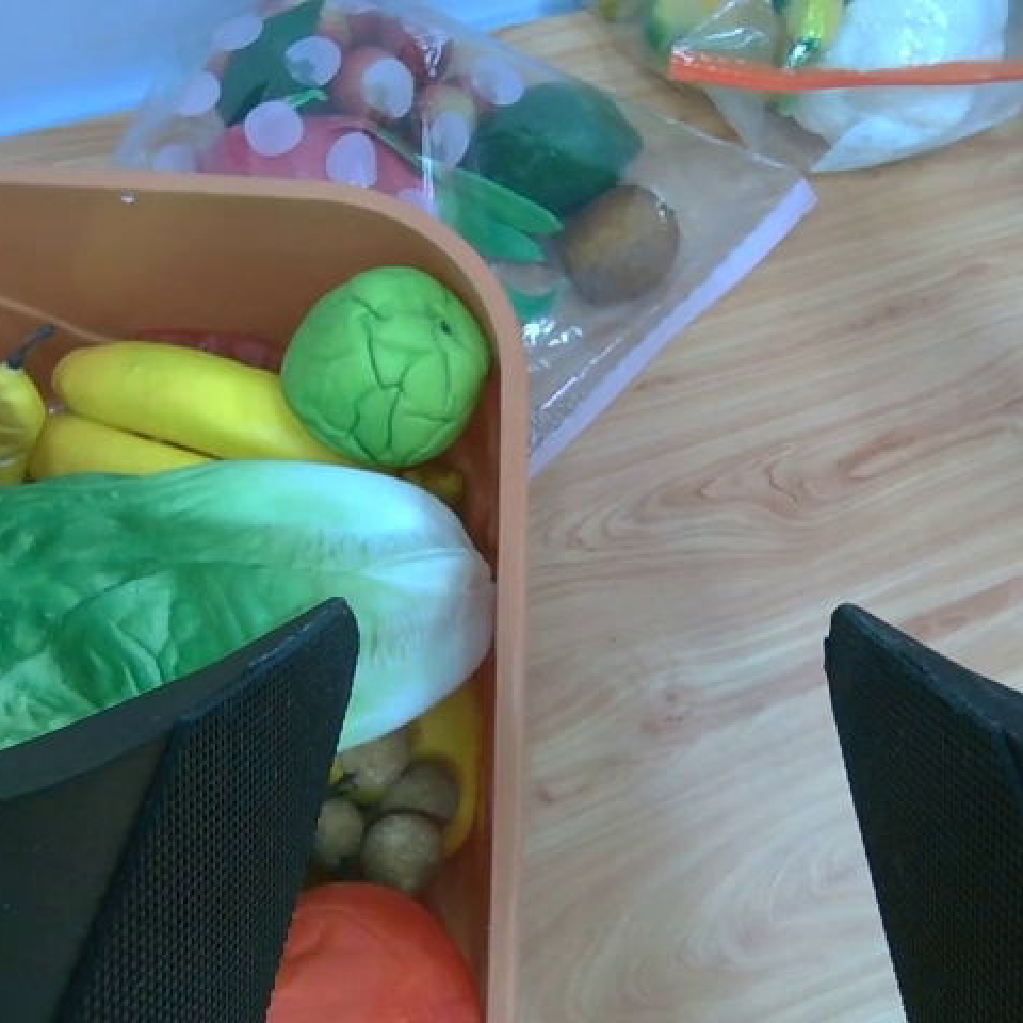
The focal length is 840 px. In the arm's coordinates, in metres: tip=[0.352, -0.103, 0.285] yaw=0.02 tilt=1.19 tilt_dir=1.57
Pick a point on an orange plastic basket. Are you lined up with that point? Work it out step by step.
Orange plastic basket: pixel (508, 533)
Going straight down, the gripper lands at: (556, 738)
Gap right in the picture ~ -0.020 m
Gap up in the picture ~ 0.050 m
Picture right, in the arm's axes = (cos(yaw), sin(yaw)) = (cos(0.02), sin(0.02)) = (1.000, 0.020)
Picture up, in the arm's axes = (-sin(yaw), cos(yaw)) = (-0.020, 1.000)
Move = gap right * picture right + gap up * picture up = -0.020 * (1.000, 0.020) + 0.050 * (-0.020, 1.000) = (-0.021, 0.050) m
Target = tip + move = (0.352, -0.103) + (-0.021, 0.050) = (0.331, -0.053) m
Length of the move = sqrt((-0.021)**2 + 0.050**2) = 0.054 m
Lined up (within 0.02 m)? 0.054 >= 0.02, so no
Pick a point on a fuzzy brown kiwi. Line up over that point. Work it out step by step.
Fuzzy brown kiwi: pixel (619, 241)
Going straight down, the gripper lands at: (556, 738)
Gap right in the picture ~ 0.026 m
Gap up in the picture ~ 0.249 m
Picture right, in the arm's axes = (cos(yaw), sin(yaw)) = (cos(0.02), sin(0.02)) = (1.000, 0.020)
Picture up, in the arm's axes = (-sin(yaw), cos(yaw)) = (-0.020, 1.000)
Move = gap right * picture right + gap up * picture up = 0.026 * (1.000, 0.020) + 0.249 * (-0.020, 1.000) = (0.021, 0.250) m
Target = tip + move = (0.352, -0.103) + (0.021, 0.250) = (0.373, 0.147) m
Length of the move = sqrt(0.021**2 + 0.250**2) = 0.251 m
Already lined up (within 0.02 m)? 0.251 >= 0.02, so no
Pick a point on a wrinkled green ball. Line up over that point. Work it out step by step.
Wrinkled green ball: pixel (386, 367)
Going straight down, the gripper lands at: (556, 738)
Gap right in the picture ~ -0.061 m
Gap up in the picture ~ 0.103 m
Picture right, in the arm's axes = (cos(yaw), sin(yaw)) = (cos(0.02), sin(0.02)) = (1.000, 0.020)
Picture up, in the arm's axes = (-sin(yaw), cos(yaw)) = (-0.020, 1.000)
Move = gap right * picture right + gap up * picture up = -0.061 * (1.000, 0.020) + 0.103 * (-0.020, 1.000) = (-0.063, 0.102) m
Target = tip + move = (0.352, -0.103) + (-0.063, 0.102) = (0.289, -0.001) m
Length of the move = sqrt((-0.063)**2 + 0.102**2) = 0.120 m
Already lined up (within 0.02 m)? 0.120 >= 0.02, so no
